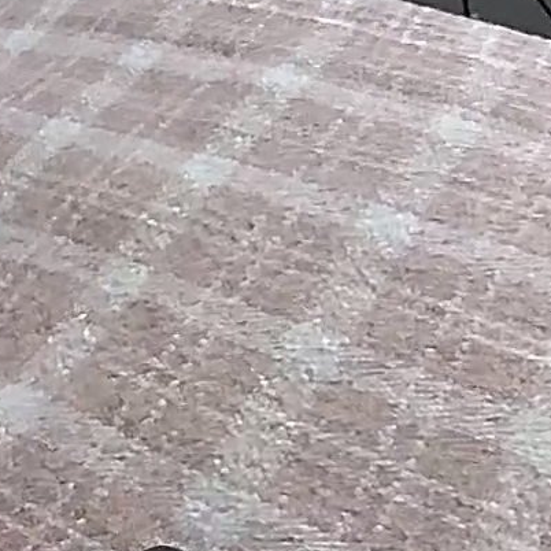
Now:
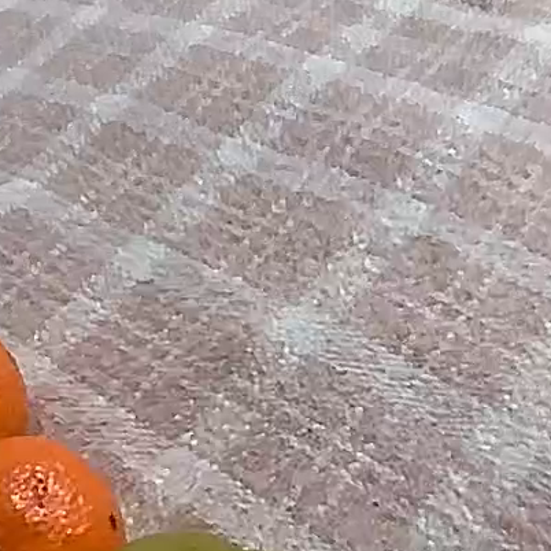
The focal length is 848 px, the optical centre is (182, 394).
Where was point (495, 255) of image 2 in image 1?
[212, 314]
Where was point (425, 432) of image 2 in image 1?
[134, 503]
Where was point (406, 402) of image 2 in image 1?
[116, 474]
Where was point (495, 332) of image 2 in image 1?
[208, 394]
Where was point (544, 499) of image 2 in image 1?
out of view
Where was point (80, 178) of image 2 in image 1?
out of view
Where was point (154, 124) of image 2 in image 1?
out of view
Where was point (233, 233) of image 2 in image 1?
out of view
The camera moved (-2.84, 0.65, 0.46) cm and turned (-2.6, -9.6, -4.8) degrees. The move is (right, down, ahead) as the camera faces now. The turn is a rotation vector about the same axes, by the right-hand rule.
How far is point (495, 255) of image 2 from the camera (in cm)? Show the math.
In image 1: (212, 314)
Lens distortion: too large to triangulate
Estimated depth ~ 16.8 cm
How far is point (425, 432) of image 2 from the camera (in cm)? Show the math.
In image 1: (134, 503)
Lens distortion: too large to triangulate
Estimated depth ~ 15.1 cm
